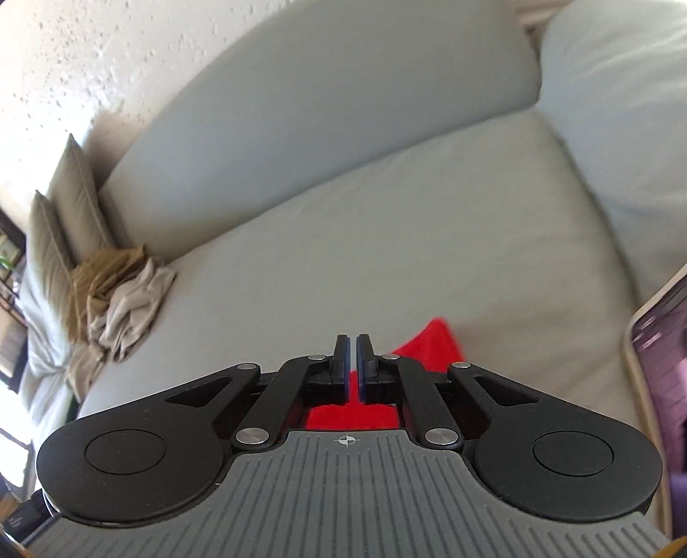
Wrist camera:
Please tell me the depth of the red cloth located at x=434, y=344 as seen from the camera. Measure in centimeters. 14.4 centimeters.
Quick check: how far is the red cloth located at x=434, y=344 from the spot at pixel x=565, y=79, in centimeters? 28.0 centimeters.
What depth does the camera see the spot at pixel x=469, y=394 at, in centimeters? 7.3 centimeters.
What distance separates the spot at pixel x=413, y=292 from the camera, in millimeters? 199 millimeters.
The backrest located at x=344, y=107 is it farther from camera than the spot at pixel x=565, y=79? Yes.
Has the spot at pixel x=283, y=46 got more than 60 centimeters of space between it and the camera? No.
